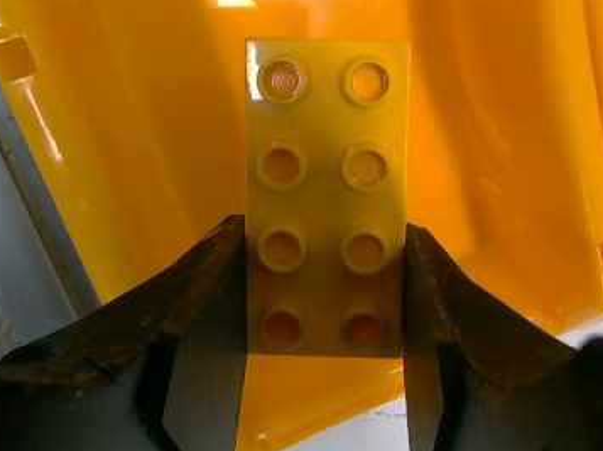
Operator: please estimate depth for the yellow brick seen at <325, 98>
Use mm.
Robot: 127
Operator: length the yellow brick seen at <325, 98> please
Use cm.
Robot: 6.2
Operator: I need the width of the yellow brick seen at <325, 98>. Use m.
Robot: 0.031
